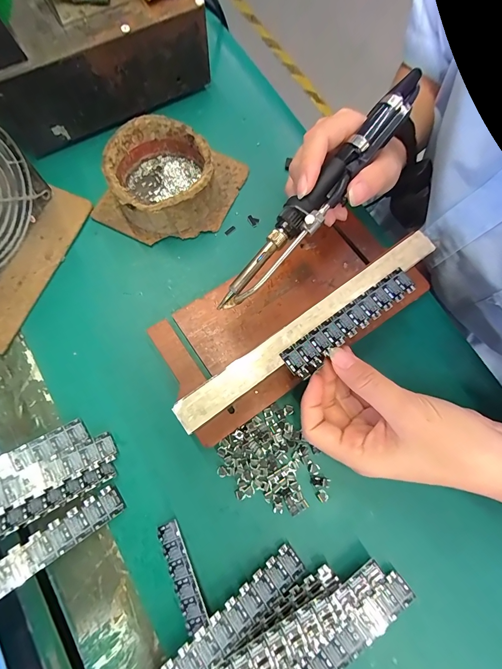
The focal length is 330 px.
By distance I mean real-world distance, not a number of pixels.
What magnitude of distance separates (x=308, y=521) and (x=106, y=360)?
0.617ft

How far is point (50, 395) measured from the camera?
9.81 inches

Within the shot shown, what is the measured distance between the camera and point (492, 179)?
23.1 centimetres

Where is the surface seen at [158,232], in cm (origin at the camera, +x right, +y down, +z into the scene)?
(-7.7, -8.5, 27.6)

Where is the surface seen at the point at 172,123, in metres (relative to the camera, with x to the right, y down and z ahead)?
(-0.062, -0.169, 0.265)

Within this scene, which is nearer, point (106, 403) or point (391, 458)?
point (391, 458)

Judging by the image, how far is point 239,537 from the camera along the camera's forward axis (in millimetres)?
225

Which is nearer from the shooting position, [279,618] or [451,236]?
[279,618]

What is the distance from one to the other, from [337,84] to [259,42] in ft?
1.20

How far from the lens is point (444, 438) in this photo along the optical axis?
0.18 metres

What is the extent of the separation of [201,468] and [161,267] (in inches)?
6.33

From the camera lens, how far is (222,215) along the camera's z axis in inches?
11.39

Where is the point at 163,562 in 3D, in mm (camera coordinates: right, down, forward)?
(-57, 150, 219)

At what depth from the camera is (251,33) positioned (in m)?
1.35

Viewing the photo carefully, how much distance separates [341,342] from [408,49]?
315 mm

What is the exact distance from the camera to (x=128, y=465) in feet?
0.77

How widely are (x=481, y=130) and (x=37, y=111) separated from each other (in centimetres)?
33.2

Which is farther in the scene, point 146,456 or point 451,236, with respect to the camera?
point 451,236

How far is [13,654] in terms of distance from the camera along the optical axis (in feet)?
0.69

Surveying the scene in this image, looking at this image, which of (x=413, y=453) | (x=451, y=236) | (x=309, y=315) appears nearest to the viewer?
(x=413, y=453)

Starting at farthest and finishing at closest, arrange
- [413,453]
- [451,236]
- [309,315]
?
[451,236] → [309,315] → [413,453]

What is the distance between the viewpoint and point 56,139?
0.954 feet

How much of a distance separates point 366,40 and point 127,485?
5.677ft
